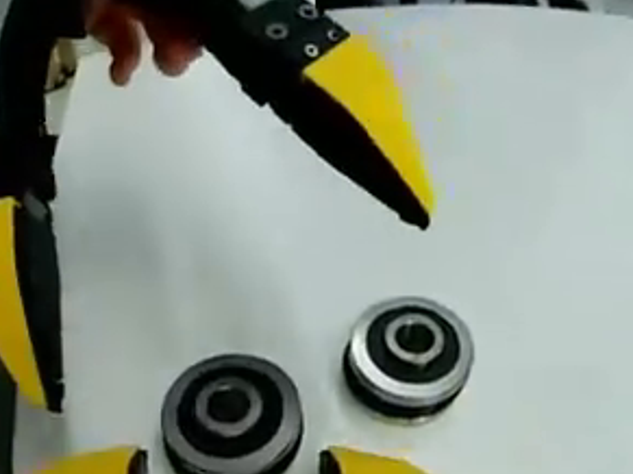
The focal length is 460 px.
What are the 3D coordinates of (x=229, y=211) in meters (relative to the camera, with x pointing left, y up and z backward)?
(0.043, 0.012, -0.226)

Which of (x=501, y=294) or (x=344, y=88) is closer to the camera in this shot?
(x=344, y=88)

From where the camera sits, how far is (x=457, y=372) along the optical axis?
5.32 inches

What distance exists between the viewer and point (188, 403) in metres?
0.127

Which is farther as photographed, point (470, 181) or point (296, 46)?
point (470, 181)

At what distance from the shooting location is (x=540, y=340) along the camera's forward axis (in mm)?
165

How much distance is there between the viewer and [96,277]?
0.190 meters

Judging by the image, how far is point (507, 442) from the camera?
0.438ft

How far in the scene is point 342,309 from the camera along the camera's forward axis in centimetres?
17.9

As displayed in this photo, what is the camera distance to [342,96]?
10.7cm

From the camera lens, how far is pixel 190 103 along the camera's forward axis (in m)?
0.332

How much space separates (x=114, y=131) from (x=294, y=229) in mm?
175

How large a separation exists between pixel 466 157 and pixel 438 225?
0.071m

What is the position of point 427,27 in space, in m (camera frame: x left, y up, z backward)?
(-0.142, 0.248, -0.503)

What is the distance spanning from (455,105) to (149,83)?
0.855 ft

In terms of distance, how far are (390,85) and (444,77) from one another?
29.0cm

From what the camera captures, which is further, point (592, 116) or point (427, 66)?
point (427, 66)

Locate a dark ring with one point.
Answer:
(179, 422)
